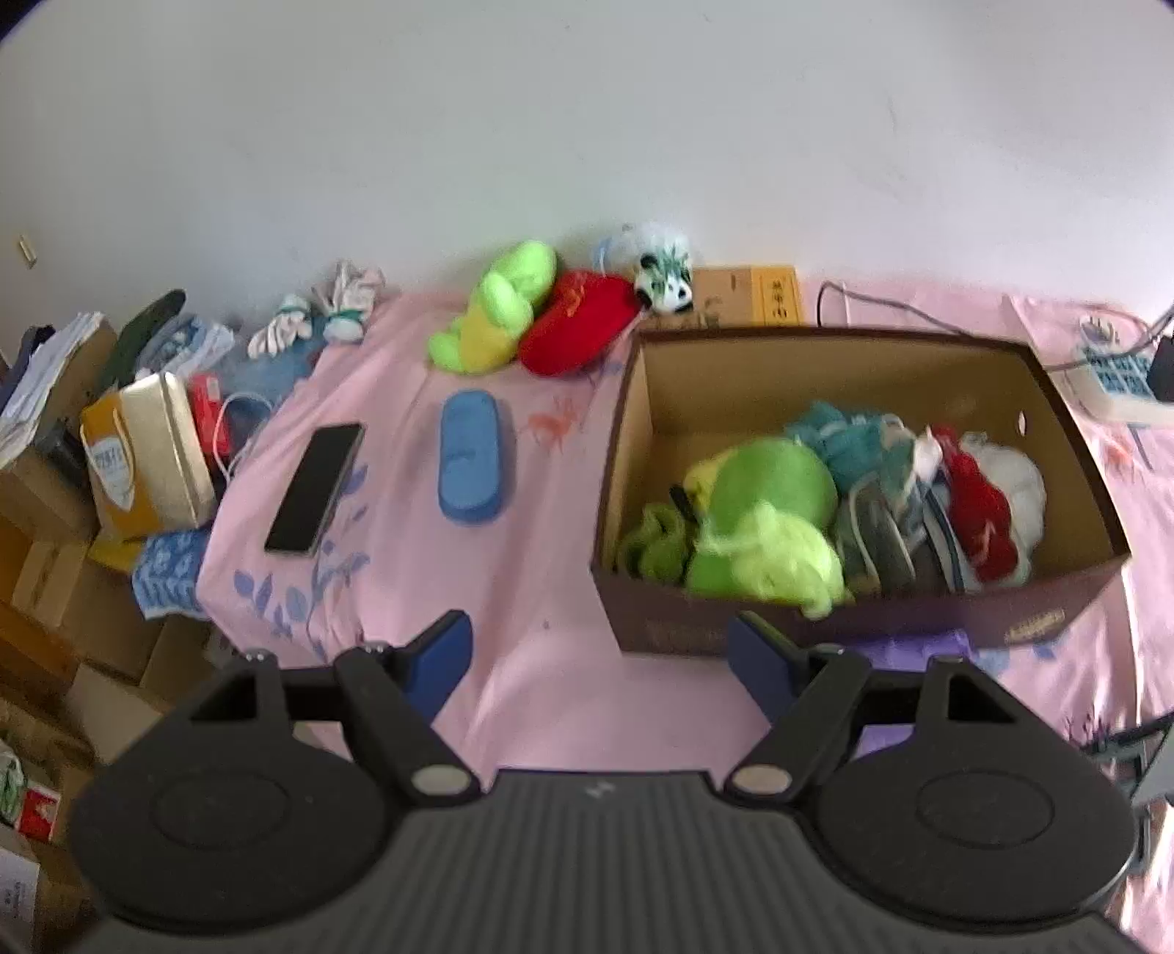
**Question:** Does moving the purple pack leftward, as the camera sees it, eat into the gap between it and the black phone?
**Answer:** Yes

**Question:** Stretching a string straight from the camera to each, which of the black phone or the purple pack needs less string?
**Answer:** The purple pack

**Question:** If you had to point to where the red plush seen at column 976, row 514 is, would you point right or left of centre?
**Answer:** Right

**Question:** Is the sign of range_to(the black phone) minus range_to(the green ball-shaped plush seen at column 777, row 481) negative or positive?
**Answer:** Positive

